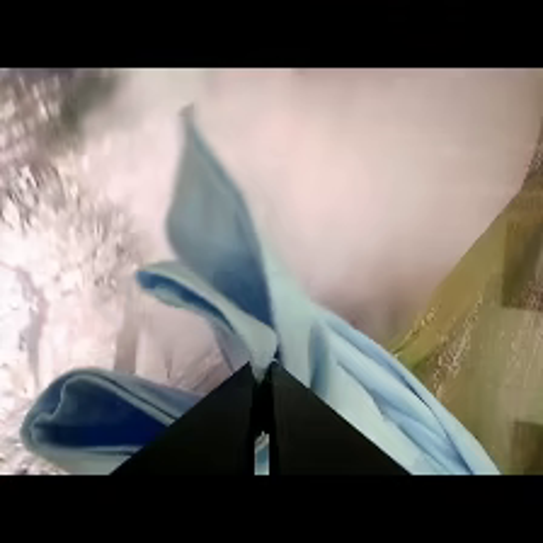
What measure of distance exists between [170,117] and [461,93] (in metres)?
0.28

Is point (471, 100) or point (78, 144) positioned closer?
point (78, 144)

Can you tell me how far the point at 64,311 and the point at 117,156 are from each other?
0.277 feet

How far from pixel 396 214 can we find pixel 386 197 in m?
0.02

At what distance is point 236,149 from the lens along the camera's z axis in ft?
1.16

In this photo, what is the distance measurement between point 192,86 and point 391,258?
0.699 feet

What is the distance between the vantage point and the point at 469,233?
515mm

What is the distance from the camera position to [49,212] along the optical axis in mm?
282

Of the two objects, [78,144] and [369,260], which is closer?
[78,144]

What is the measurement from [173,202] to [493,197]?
33.5 centimetres

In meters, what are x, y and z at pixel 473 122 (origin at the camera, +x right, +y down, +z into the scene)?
(0.190, -0.137, 0.502)

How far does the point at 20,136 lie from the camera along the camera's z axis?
0.27 meters

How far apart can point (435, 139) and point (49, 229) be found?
324 mm

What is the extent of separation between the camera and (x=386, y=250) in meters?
0.45

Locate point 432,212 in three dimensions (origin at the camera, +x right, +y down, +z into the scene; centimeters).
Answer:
(14.8, -5.7, 48.2)

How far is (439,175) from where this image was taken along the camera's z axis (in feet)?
1.58

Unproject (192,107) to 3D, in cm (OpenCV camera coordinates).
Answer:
(-3.4, -9.8, 33.2)

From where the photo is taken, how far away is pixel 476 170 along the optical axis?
0.51m

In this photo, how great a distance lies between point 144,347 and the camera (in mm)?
330

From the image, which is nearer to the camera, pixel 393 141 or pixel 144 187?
pixel 144 187

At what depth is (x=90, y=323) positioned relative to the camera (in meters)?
0.31
